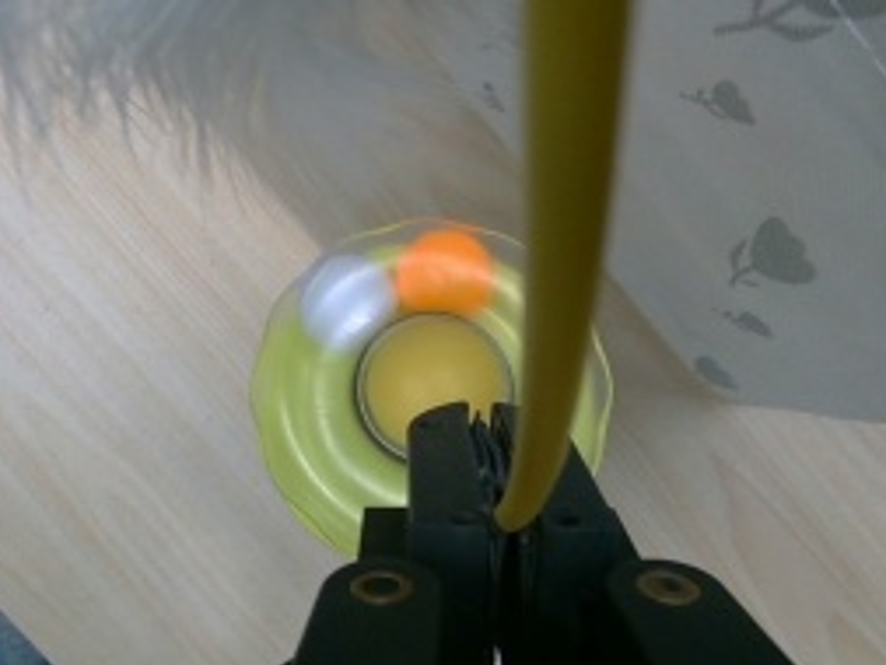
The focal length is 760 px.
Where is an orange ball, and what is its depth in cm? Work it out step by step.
Pixel: (446, 264)
Edges: (397, 271), (495, 271)
Span in the image = 495 - 397 = 98 px
True span ≈ 2.1 cm
Distance from the camera = focal length * true span / span in the image = 760 * 2.1 / 98 = 16.3 cm
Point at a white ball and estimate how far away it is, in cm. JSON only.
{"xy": [348, 299], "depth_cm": 16.3}
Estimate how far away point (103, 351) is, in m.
0.297
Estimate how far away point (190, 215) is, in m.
0.294
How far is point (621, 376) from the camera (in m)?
0.306
